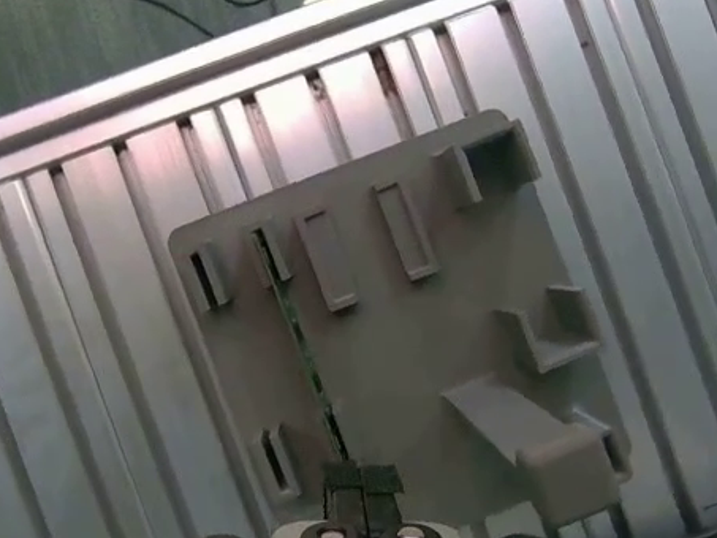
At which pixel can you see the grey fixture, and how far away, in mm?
(450, 318), 361 mm

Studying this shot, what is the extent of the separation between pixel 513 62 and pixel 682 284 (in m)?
0.16

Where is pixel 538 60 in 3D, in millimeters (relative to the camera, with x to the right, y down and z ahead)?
(105, -122, 370)

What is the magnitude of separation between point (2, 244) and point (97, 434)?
12.3 cm

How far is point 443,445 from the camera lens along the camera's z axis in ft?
1.19

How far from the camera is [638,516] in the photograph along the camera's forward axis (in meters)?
0.38

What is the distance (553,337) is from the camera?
0.36m

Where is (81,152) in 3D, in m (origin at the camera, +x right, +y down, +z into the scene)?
(-0.161, -0.068, 0.353)

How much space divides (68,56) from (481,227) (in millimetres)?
1073

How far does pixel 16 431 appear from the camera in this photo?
1.149 ft

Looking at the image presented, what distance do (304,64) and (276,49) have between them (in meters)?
0.02

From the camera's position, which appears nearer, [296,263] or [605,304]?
[296,263]

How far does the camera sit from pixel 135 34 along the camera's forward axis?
3.794 ft

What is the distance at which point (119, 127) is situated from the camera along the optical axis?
1.155 ft

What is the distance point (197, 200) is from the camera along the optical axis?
0.36 m

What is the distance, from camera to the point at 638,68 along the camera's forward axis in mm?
374

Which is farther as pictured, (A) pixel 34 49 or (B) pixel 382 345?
(A) pixel 34 49
